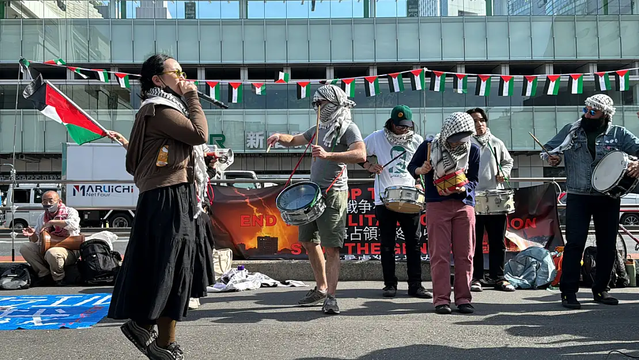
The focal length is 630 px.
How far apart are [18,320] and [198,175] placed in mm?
2528

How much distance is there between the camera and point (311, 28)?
32.5 m

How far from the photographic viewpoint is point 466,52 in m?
32.7

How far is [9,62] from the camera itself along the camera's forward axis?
31938mm

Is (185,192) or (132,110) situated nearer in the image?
(185,192)

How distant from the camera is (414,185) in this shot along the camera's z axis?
6383 mm

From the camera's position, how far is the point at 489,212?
6.93 m

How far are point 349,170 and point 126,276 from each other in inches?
1139

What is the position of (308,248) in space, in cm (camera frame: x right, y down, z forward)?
(-10, 64, 587)

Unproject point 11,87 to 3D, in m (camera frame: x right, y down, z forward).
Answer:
(-16.21, -4.88, 33.06)

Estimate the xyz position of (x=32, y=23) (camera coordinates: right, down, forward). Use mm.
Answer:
(-14470, -7895, 31641)

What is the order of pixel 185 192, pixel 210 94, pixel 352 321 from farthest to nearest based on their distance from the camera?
pixel 210 94, pixel 352 321, pixel 185 192

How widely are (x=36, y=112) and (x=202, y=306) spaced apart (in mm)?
29277

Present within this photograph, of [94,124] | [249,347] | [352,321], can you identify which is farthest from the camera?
[94,124]

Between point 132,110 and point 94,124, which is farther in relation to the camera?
point 132,110

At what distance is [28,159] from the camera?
33.6 meters

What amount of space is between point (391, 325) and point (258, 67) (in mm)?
29730

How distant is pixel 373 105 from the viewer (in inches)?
1224

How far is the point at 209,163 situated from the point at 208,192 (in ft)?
5.74

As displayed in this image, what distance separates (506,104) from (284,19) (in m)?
12.0

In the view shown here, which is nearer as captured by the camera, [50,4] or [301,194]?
[301,194]

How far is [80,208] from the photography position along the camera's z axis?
1738 cm

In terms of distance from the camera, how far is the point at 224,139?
104ft
